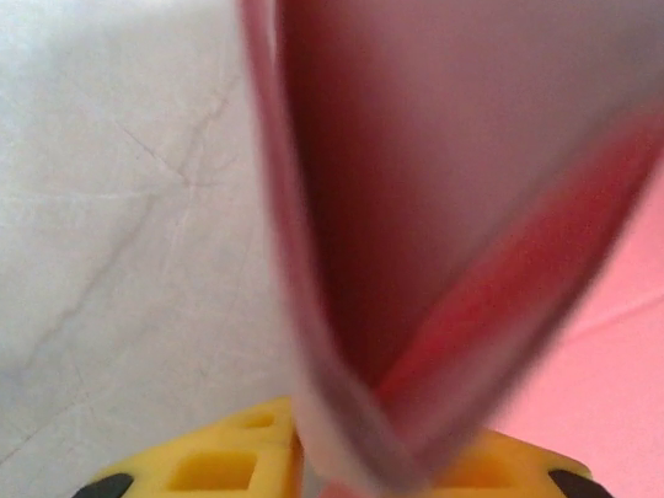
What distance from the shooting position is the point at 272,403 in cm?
8.5

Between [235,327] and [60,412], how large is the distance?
43mm

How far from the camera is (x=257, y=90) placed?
0.139m

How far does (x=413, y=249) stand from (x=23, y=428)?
10.0 centimetres

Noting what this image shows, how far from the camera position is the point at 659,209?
0.138 meters

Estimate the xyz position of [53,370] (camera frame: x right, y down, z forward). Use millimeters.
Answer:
(-64, 28, 111)

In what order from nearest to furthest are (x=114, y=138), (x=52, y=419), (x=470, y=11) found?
1. (x=52, y=419)
2. (x=114, y=138)
3. (x=470, y=11)

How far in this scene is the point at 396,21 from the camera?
0.147 metres

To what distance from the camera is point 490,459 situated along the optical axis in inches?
2.73

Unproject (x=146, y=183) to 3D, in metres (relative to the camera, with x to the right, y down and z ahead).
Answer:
(-0.049, -0.017, 0.127)

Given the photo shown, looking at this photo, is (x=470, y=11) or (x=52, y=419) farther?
(x=470, y=11)

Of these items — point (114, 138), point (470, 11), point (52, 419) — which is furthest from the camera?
point (470, 11)

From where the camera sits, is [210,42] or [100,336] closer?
[100,336]

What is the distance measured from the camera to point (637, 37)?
6.06 inches

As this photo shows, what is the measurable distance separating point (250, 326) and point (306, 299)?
0.015m

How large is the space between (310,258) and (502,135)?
67 mm

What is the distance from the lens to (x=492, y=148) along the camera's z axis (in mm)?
138

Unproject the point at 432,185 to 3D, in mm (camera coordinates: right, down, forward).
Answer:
(27, -18, 132)

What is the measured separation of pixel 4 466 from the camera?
105 mm

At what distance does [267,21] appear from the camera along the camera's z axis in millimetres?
144

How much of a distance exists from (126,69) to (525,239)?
122mm
